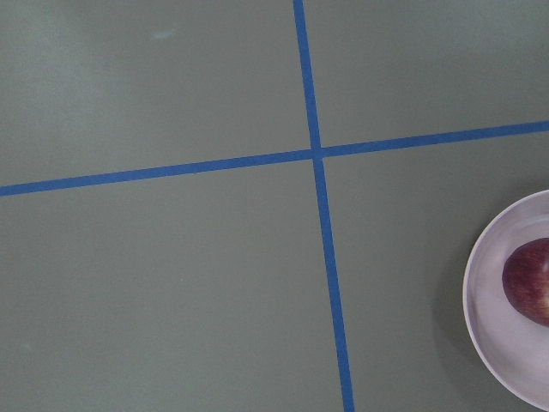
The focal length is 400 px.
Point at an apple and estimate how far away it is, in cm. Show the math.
Pixel: (525, 278)
Edges: (525, 244), (525, 316)
Apparent size = 316 − 244 = 72 px
Physical size ≈ 6.1 cm
Distance from the camera = focal length × physical size ÷ apparent size = 400 × 6.1 ÷ 72 = 33.9 cm
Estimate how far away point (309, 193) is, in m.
0.39
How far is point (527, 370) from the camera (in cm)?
35.7
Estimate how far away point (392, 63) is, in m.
0.40
